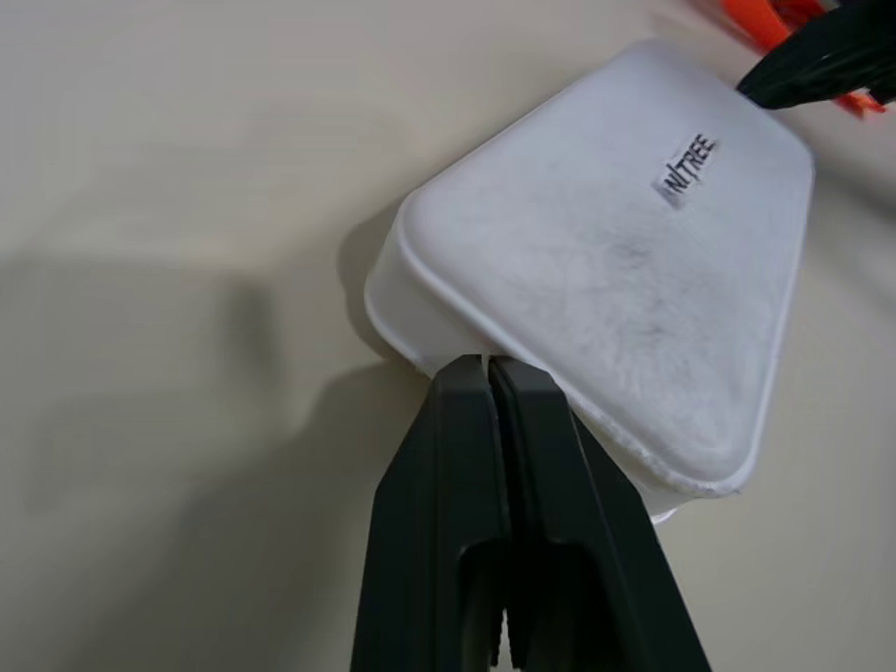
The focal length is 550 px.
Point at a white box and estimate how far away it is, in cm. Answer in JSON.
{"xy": [613, 244], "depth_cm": 11.9}
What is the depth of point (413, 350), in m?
0.111
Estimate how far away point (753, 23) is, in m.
0.367
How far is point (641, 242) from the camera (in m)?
0.123
